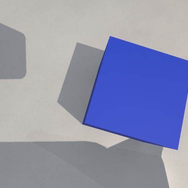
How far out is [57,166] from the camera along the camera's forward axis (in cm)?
9.9

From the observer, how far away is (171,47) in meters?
0.118

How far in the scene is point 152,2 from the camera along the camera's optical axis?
12.3cm

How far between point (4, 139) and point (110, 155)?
6.0 cm

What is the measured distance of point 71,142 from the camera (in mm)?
102

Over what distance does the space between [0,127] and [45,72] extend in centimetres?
4.0

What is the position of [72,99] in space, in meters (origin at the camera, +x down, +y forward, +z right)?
(0.004, 0.106, -0.013)

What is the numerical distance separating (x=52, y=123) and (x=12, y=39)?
0.188 ft

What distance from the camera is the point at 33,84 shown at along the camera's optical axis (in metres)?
0.106

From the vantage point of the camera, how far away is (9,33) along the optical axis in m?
0.110

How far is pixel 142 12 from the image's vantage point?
4.77 inches

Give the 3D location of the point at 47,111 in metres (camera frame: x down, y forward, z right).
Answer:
(0.010, 0.104, -0.027)

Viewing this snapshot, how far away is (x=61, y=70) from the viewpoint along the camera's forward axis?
109mm

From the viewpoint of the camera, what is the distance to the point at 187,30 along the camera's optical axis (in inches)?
4.80

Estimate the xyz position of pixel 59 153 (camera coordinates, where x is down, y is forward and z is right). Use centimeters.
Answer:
(3.4, 10.0, -1.9)

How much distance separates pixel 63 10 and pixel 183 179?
0.128 m

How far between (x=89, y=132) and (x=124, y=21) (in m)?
0.076
